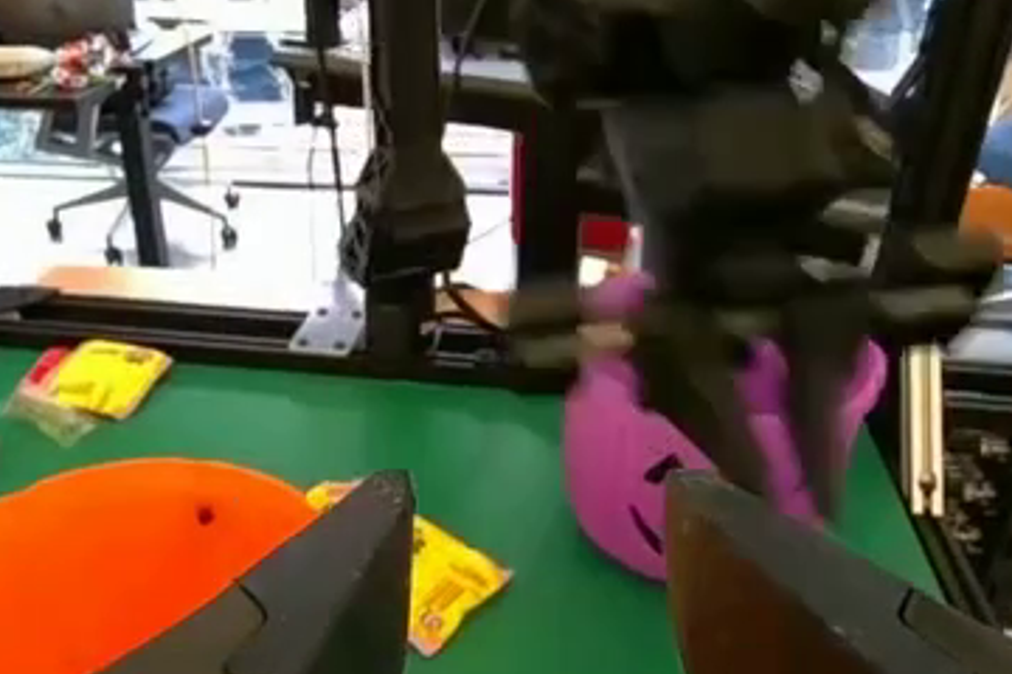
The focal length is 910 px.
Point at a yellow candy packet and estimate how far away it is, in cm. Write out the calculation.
Position in the image: (102, 383)
Opposite edges: (60, 367), (151, 387)
Span in pixels = √((151 - 60)² + (387 - 367)²) = 93 px
Physical span ≈ 7.5 cm
Distance from the camera = focal length × physical span / span in pixels = 910 × 7.5 / 93 = 73.4 cm
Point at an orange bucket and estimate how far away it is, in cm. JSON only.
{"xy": [54, 582], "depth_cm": 39.1}
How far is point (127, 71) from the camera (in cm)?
206.4
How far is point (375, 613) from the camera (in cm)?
7.9
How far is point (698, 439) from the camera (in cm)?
32.5
